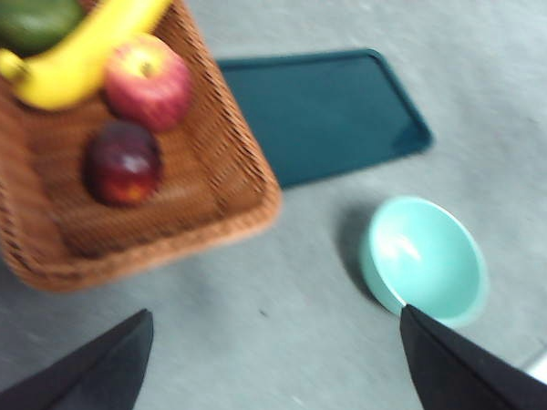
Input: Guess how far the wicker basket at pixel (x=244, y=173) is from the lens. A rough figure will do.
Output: I'd say 355 millimeters.
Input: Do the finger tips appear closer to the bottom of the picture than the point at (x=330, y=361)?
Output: No.
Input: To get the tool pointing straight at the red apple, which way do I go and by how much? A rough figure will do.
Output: Move 104 millimeters to the left and 57 millimeters up to align with the red apple.
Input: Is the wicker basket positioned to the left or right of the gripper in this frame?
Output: I'm going with left.
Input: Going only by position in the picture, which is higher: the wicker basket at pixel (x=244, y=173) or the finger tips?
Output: The wicker basket at pixel (x=244, y=173) is higher in the picture.
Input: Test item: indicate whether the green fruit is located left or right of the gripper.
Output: Left, as far as I can tell.
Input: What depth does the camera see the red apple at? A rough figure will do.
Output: It's roughly 329 millimeters from the lens.
